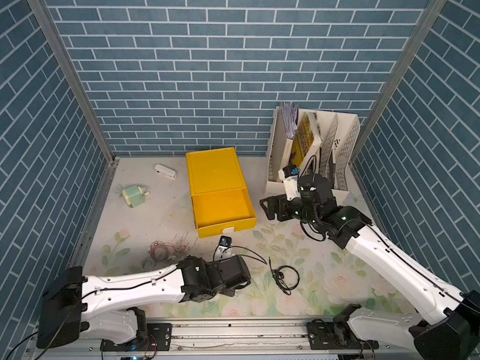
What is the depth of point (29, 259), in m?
0.741
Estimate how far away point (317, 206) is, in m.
0.564
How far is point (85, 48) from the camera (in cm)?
87.8
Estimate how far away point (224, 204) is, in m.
0.874
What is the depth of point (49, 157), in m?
0.831
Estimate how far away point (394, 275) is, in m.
0.458
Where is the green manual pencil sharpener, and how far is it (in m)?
(134, 195), 0.997 m
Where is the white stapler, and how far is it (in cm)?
(160, 169), 115.1 cm
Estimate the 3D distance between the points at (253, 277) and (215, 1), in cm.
89.1
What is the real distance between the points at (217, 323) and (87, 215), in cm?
69.3
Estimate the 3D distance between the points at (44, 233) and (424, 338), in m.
0.985
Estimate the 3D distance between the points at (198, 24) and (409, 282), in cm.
87.4
